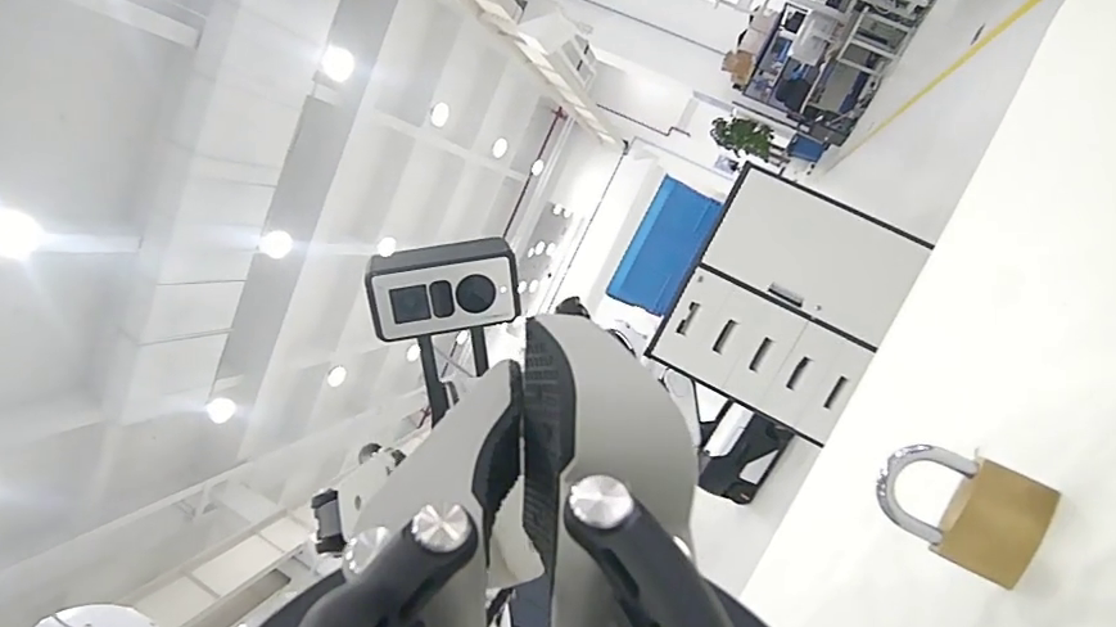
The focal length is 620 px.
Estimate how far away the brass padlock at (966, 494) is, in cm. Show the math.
Real size ≈ 4.8 cm
Endpoints: (939, 555), (984, 457)
Size in the image = √((984 - 939)² + (555 - 457)²) = 108 px
Distance from the camera = focal length × real size / size in the image = 620 × 4.8 / 108 = 27.6 cm
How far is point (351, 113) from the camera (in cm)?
483.2
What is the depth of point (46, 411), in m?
3.886
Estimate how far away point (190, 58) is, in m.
3.536
